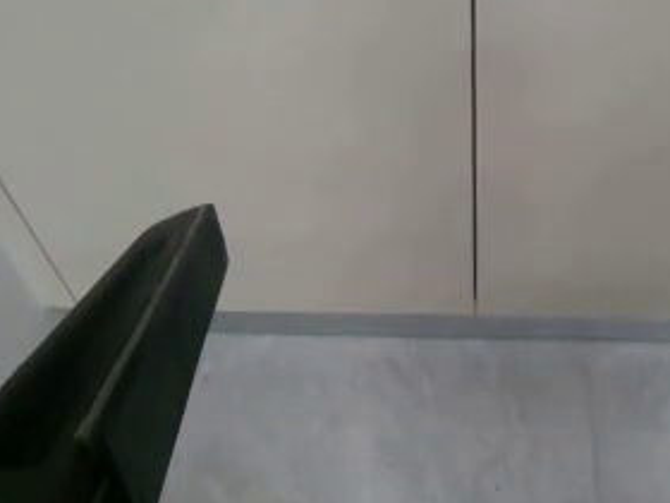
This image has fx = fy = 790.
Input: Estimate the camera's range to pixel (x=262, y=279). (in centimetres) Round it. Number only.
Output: 74
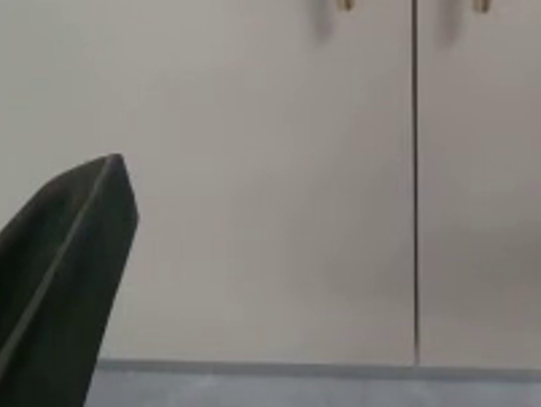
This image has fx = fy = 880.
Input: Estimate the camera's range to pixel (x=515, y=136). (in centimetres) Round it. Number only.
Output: 61
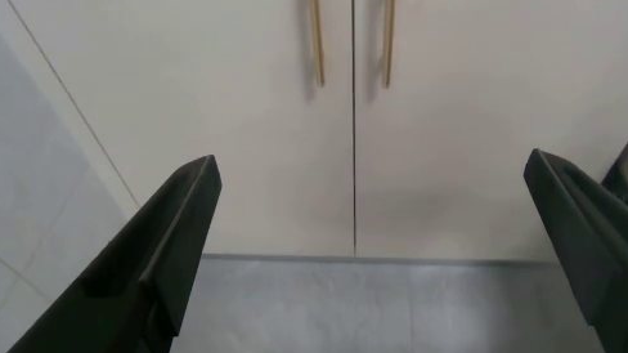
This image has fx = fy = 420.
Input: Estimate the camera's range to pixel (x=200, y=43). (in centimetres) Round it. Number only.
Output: 52
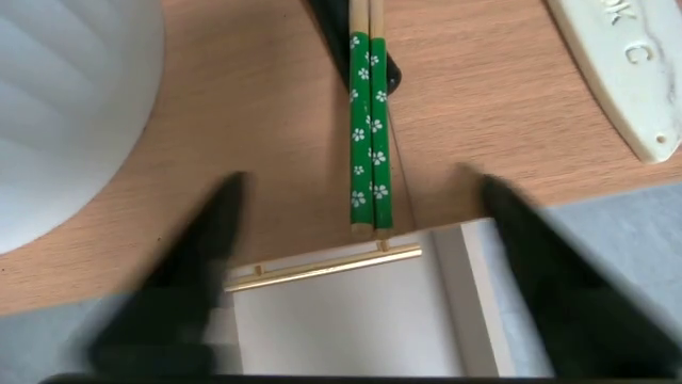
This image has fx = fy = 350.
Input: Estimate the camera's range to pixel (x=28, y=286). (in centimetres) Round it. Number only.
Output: 16
